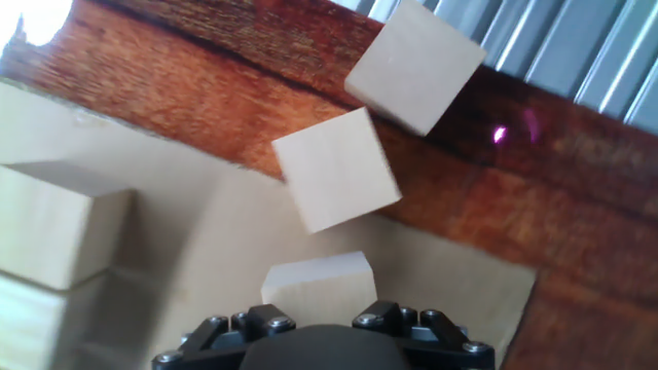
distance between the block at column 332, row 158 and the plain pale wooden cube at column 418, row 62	7.5 cm
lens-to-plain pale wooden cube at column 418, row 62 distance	26.8 cm
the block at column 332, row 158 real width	5.9 cm
